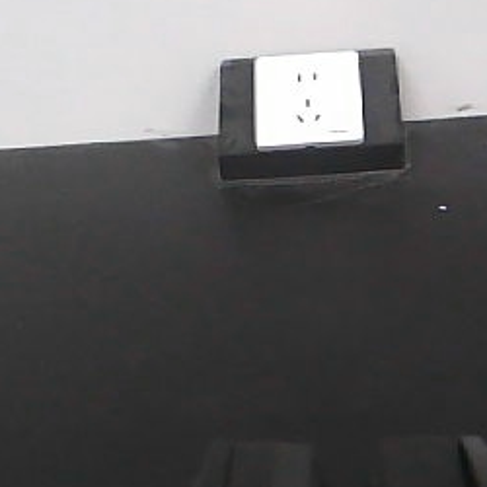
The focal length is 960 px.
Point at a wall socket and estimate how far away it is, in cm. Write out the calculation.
Location: (308, 96)
Endpoints: (256, 104), (361, 97)
Apparent size = sqrt((361 - 256)^2 + (104 - 97)^2) = 105 px
Physical size: about 8.4 cm
Depth = focal length * physical size / apparent size = 960 * 8.4 / 105 = 76.8 cm
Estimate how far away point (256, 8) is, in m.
0.779
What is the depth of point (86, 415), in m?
0.545
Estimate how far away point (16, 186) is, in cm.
78.7
